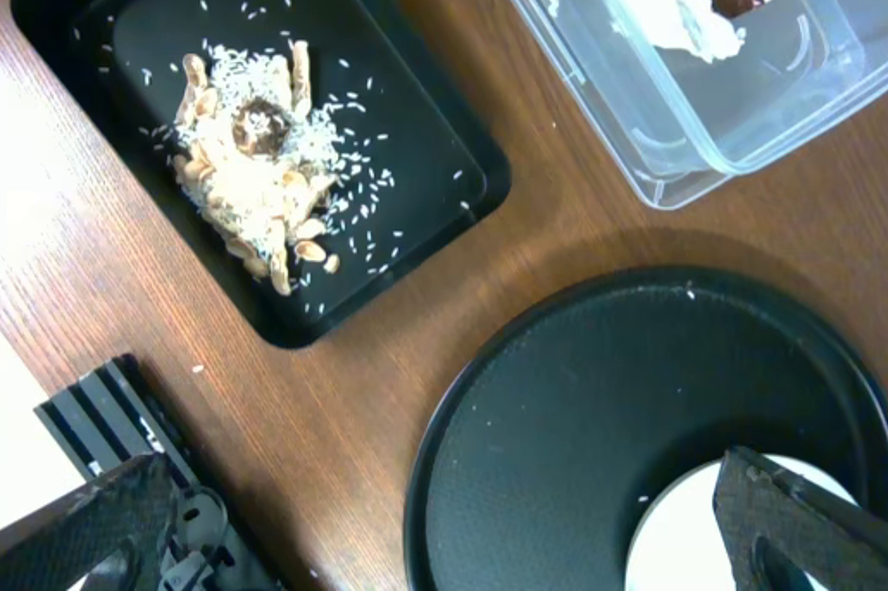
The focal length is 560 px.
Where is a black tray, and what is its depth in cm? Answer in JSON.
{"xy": [668, 366], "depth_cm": 40.2}
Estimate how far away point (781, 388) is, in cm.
40.9
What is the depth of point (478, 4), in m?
0.379
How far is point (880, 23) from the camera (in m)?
0.358
